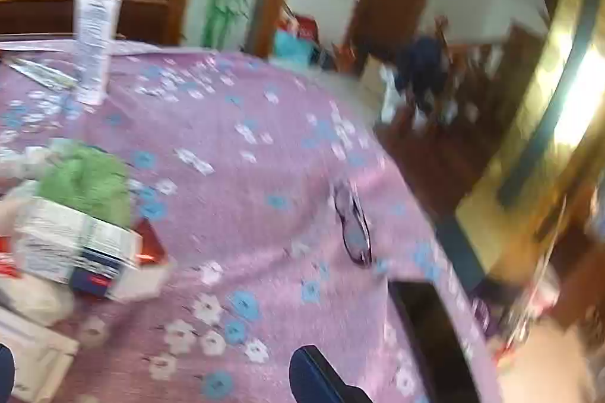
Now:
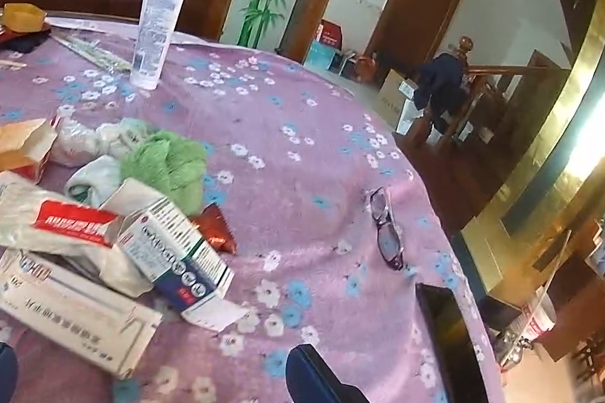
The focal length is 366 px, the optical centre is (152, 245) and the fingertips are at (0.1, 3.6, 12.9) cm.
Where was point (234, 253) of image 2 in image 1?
[167, 268]
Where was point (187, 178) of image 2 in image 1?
[102, 196]
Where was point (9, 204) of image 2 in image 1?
out of view
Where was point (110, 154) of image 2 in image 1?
[36, 178]
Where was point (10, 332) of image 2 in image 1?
out of view
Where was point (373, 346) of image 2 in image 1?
[337, 355]
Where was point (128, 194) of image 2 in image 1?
[41, 218]
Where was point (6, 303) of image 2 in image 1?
out of view
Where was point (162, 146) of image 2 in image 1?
[71, 166]
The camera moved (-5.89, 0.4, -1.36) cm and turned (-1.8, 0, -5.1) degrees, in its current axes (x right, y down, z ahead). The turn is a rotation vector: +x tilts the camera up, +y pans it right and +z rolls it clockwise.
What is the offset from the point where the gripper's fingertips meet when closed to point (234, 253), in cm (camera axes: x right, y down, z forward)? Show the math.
Same point in image 1: (167, 268)
Lens distortion: small
Without the rotation = (167, 268) rotated by (1.8, 0, 5.1) degrees = (165, 258)
Parallax in x = 165 - 234 = -69 px
Pixels from centre = 165 - 152 = 13 px
Depth = (focal length · move right - pixels from centre · move ahead) / parallax = (366 · (-5.89) - 13 · (-1.36)) / (-69) = (-2155.74 - (-17.68)) / (-69) = -2138.06 / (-69) = 31.0 cm
Right of the camera ≈ 7.1 cm
Down from the camera ≈ 0.6 cm
Offset = (right, down, depth) - fingertips = (7.1, 0.6, 31.0) - (0.1, 3.6, 12.9) = (7.0, -3.0, 18.1) cm
Between the fingers? no
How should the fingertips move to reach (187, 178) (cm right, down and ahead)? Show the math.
Same point in image 1: (102, 196)
Lens distortion: small
Without the rotation = (102, 196) rotated by (1.8, 0, 5.1) degrees = (107, 180)
Parallax in x = 107 - 187 = -80 px
Pixels from centre = 107 - 152 = -45 px
Depth = (focal length · move right - pixels from centre · move ahead) / parallax = (366 · (-5.89) - (-45) · (-1.36)) / (-80) = (-2155.74 - 61.2) / (-80) = -2216.94 / (-80) = 27.7 cm
Right of the camera = (x - centre x) · depth / focal length = (187 - 152) · 27.7 / 366 = 2.6 cm
Down from the camera = (y - centre y) · depth / focal length = (178 - 245) · 27.7 / 366 = -5.1 cm
Offset = (right, down, depth) - fingertips = (2.6, -5.1, 27.7) - (0.1, 3.6, 12.9) = (2.5, -8.7, 14.8) cm
Between the fingers? no
